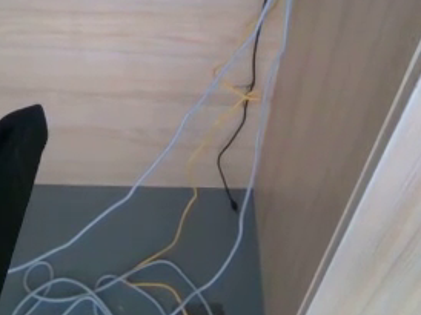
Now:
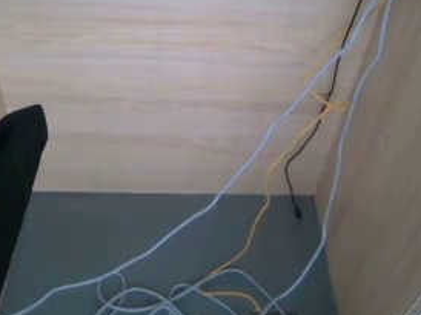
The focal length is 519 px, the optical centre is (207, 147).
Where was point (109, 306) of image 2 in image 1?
[34, 296]
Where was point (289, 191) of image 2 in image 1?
[222, 183]
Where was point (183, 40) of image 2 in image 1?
[98, 31]
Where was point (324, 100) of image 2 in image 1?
[243, 91]
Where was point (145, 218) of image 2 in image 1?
[79, 210]
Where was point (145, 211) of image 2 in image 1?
[80, 202]
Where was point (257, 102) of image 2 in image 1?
[181, 93]
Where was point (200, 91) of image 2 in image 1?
[123, 82]
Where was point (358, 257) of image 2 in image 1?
[276, 249]
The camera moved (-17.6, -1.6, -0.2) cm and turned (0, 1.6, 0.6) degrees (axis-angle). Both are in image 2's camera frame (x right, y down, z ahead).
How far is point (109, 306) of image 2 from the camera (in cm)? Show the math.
Same point in image 1: (34, 296)
Lens distortion: small
Corrected for the turn = (34, 296) rotated by (0, -1.6, -0.6) degrees = (19, 299)
Shift in x = 19 − 109 = -90 px
Pixels from centre = 19 − 207 = -188 px
Depth = (focal length × move right − pixels from centre × move ahead) ÷ shift = (519 × (-17.6) − (-188) × (-0.2)) ÷ (-90) = (-9134.4 − 37.6) ÷ (-90) = -9172 ÷ (-90) = 101.9 cm
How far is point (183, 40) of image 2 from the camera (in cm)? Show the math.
Same point in image 1: (98, 31)
Lens distortion: small
Corrected for the turn = (98, 31) rotated by (0, -1.6, -0.6) degrees = (82, 31)
Shift in x = 82 − 183 = -101 px
Pixels from centre = 82 − 207 = -125 px
Depth = (focal length × move right − pixels from centre × move ahead) ÷ shift = (519 × (-17.6) − (-125) × (-0.2)) ÷ (-101) = (-9134.4 − 25) ÷ (-101) = -9159.4 ÷ (-101) = 90.7 cm
